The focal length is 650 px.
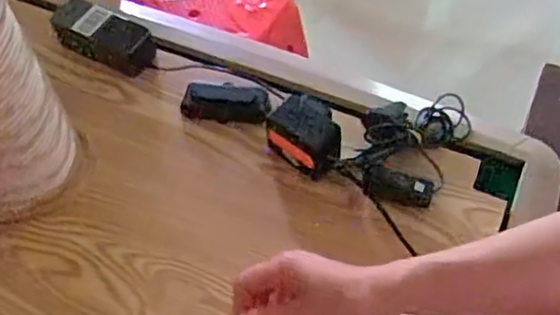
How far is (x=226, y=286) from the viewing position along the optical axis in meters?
0.699

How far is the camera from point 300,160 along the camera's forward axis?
2.464 ft

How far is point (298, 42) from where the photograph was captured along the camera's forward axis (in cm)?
120.9

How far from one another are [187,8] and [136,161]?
484 millimetres

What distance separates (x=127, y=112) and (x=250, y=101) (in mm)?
159

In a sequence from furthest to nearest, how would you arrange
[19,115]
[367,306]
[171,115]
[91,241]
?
[171,115]
[91,241]
[19,115]
[367,306]

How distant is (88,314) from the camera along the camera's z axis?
0.683 metres

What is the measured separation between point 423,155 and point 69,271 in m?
0.414

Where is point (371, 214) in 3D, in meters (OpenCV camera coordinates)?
(0.102, 0.063, 0.730)

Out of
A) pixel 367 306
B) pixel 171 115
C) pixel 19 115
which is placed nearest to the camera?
pixel 367 306

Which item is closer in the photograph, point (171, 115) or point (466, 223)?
point (466, 223)

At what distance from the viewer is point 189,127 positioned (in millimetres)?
811

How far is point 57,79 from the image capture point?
0.839 meters

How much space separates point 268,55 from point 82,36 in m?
0.241

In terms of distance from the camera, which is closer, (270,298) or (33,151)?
(270,298)

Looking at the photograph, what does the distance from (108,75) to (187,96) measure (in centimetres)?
11.9

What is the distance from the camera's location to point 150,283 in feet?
2.304

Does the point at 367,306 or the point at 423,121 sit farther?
the point at 423,121

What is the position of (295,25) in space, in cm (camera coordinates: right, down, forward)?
(2.8, -24.4, 119.7)

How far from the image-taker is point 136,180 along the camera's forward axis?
767mm

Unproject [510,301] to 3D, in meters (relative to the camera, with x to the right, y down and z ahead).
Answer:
(0.174, 0.108, 0.490)

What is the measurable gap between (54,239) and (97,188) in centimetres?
7.3

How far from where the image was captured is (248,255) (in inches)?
28.29
